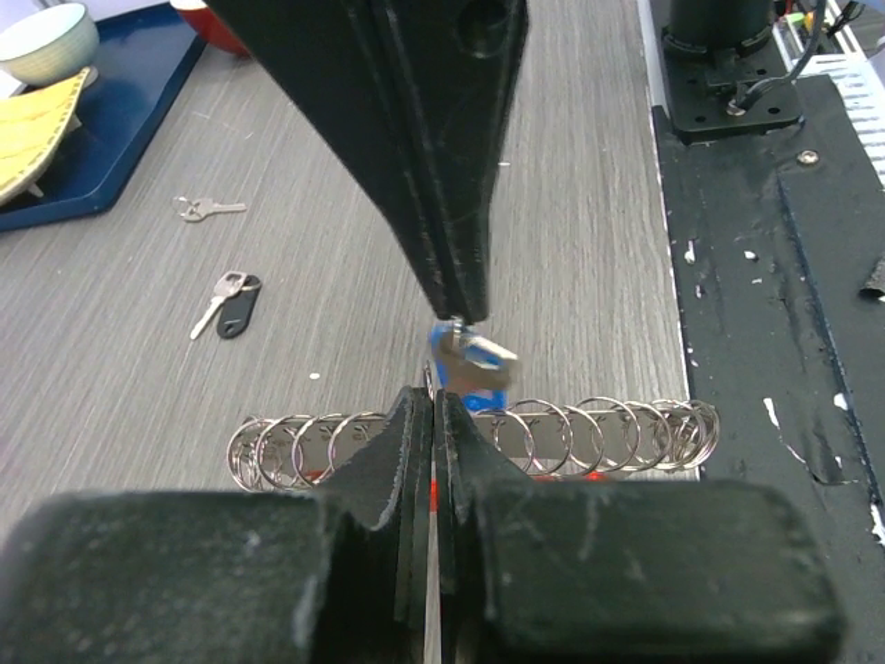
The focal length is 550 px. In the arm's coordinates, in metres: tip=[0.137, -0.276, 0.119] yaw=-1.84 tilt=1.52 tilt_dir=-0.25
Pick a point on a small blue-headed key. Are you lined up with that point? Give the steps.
Small blue-headed key: at (477, 370)
Where the gripper would land, going straight down: (499, 520)
Error right in the image ≈ 0.014 m (as if seen from straight overhead; perspective puts the point's pixel left of the landing spot)
Error up in the image ≈ 0.007 m
Image right, in the arm's axes = (cos(yaw), sin(yaw)) = (cos(-1.84), sin(-1.84)) = (-0.266, -0.964)
Image up, in the arm's axes = (-sin(yaw), cos(yaw)) = (0.964, -0.266)
Move = error right × image right + error up × image up = 0.014 × (-0.266, -0.964) + 0.007 × (0.964, -0.266) = (0.003, -0.015) m
Goal = tip + move = (0.137, -0.276) + (0.003, -0.015) = (0.140, -0.291) m
Distance to move = √(0.003² + (-0.015)²) = 0.015 m
Lined up (within 0.02 m)? 0.015 < 0.02, so yes
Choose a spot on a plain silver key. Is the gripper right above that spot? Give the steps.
Plain silver key: at (231, 282)
Where the gripper would land, going straight down: (499, 520)
Error right in the image ≈ -0.163 m
Error up in the image ≈ 0.163 m
Image right, in the arm's axes = (cos(yaw), sin(yaw)) = (cos(-1.84), sin(-1.84)) = (-0.266, -0.964)
Image up, in the arm's axes = (-sin(yaw), cos(yaw)) = (0.964, -0.266)
Move = error right × image right + error up × image up = -0.163 × (-0.266, -0.964) + 0.163 × (0.964, -0.266) = (0.200, 0.114) m
Goal = tip + move = (0.137, -0.276) + (0.200, 0.114) = (0.337, -0.162) m
Distance to move = √(0.200² + 0.114²) = 0.230 m
Lined up (within 0.02 m)? 0.230 ≥ 0.02, so no
